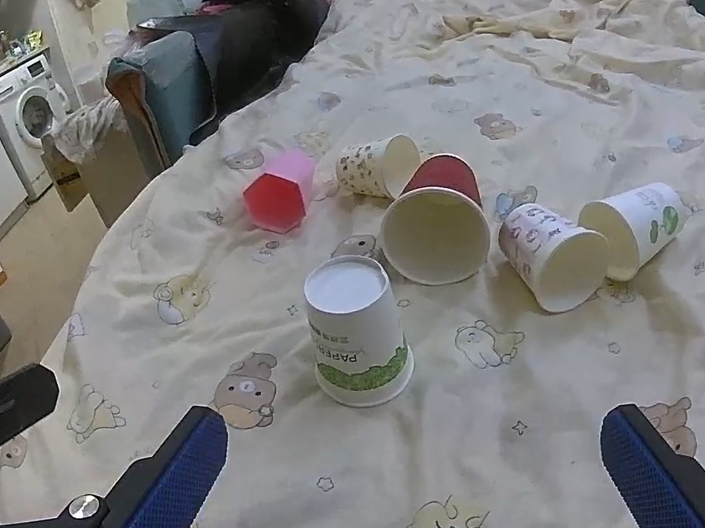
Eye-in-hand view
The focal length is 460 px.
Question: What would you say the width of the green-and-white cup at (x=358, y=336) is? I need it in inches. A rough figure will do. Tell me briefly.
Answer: Best guess: 2 inches.

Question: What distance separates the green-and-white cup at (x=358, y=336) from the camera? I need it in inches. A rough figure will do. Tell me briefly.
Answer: Approximately 10 inches.

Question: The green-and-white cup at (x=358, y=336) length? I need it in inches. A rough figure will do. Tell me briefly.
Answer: Probably 4 inches.

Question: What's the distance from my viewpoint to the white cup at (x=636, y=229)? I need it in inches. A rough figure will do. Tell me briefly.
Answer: I'd say 12 inches.

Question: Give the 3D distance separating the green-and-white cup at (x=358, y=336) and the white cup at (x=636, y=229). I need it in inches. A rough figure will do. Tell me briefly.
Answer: Around 9 inches.

